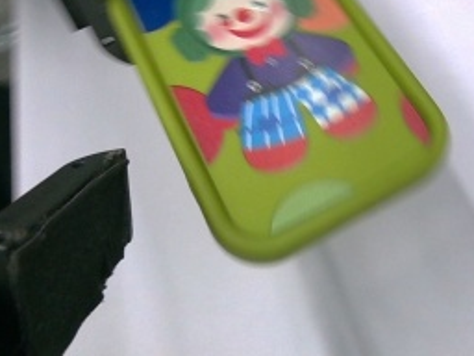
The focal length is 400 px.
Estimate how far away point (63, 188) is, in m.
0.07
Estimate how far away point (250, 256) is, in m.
0.10
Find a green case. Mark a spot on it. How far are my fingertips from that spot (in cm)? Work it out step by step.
Where the fingertips would meet: pixel (311, 157), depth ~ 11.2 cm
Green case: pixel (304, 123), depth ~ 11.6 cm
Ahead = object depth - fingertip depth = 11.6 - 11.2 = 0.4 cm
Right of the fingertips ~ -0.2 cm
Down from the fingertips ~ -0.9 cm
Distance = sqrt(ahead**2 + right**2 + down**2) = sqrt(0.4**2 + (-0.2)**2 + (-0.9)**2) = 1.0 cm
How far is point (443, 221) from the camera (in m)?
0.20
